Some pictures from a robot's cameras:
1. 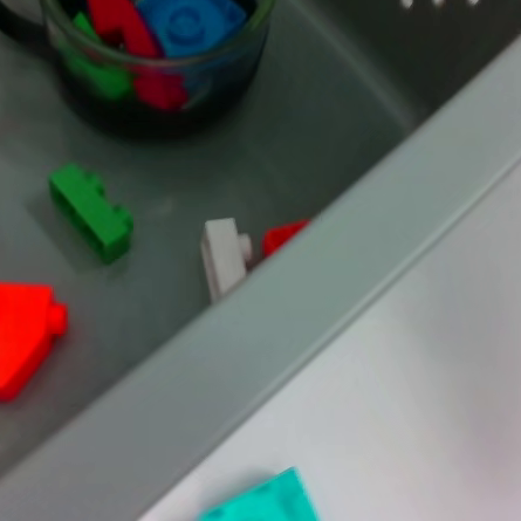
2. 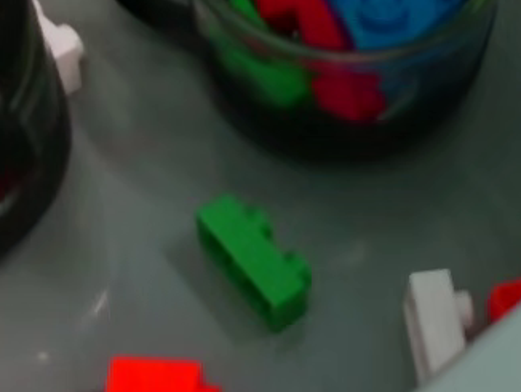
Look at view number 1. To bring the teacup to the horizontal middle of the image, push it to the right.
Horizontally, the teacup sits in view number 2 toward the right.
